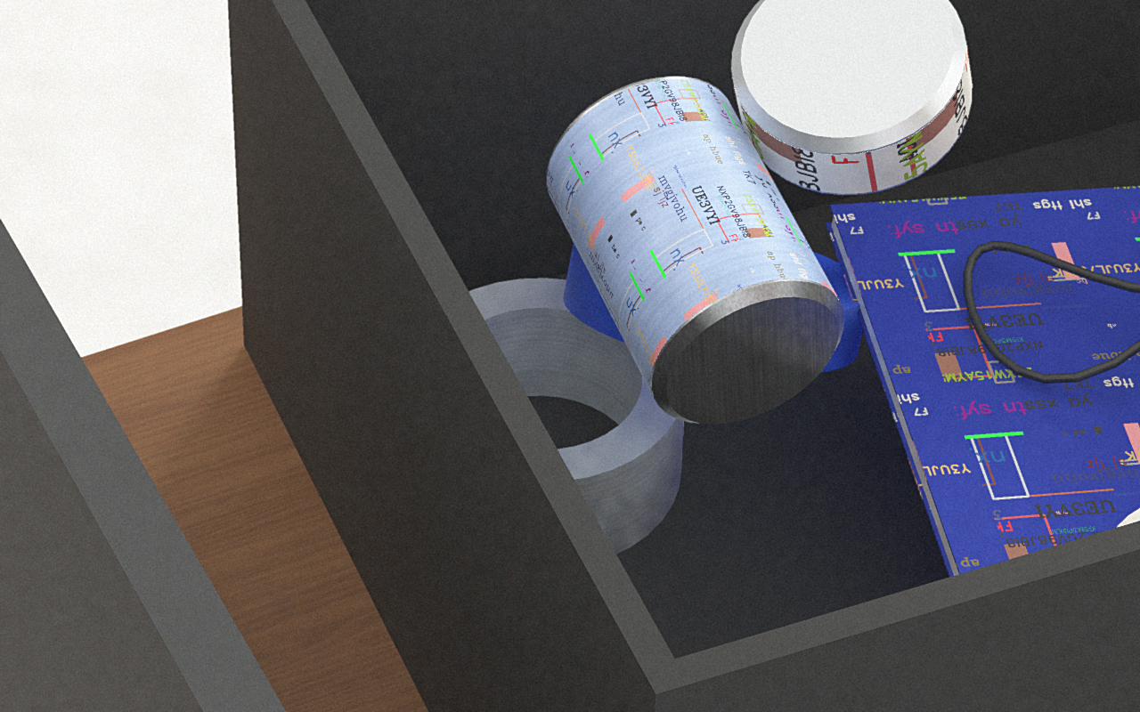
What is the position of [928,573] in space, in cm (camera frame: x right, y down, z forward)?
(13.5, 8.2, 165.0)

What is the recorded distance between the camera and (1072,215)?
1.68 meters

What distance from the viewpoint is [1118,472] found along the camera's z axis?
1.58 meters

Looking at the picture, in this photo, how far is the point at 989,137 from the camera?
1.81 m

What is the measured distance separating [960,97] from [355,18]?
0.23 metres

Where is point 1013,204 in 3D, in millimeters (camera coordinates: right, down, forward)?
(170, -58, 1676)

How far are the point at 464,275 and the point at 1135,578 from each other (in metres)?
0.44

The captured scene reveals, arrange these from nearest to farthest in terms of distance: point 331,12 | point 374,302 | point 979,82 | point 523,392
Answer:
point 523,392 → point 374,302 → point 331,12 → point 979,82

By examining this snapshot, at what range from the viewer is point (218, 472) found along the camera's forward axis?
168.5cm

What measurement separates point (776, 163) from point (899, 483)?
165mm

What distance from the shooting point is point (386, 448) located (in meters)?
1.56

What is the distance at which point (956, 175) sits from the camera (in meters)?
1.81

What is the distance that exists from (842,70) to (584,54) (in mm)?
148

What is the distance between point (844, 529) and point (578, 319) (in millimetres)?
130

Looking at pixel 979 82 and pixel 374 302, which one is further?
pixel 979 82

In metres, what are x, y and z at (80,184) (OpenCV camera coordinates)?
(-0.346, -0.121, 3.092)

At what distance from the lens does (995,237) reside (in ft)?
5.45

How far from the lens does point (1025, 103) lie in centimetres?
180.1

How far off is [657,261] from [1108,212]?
0.23 m

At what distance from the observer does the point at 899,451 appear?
1.70 meters

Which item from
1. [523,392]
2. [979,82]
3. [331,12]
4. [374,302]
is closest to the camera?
[523,392]

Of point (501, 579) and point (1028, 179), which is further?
point (1028, 179)

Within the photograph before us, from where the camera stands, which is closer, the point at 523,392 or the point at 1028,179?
the point at 523,392
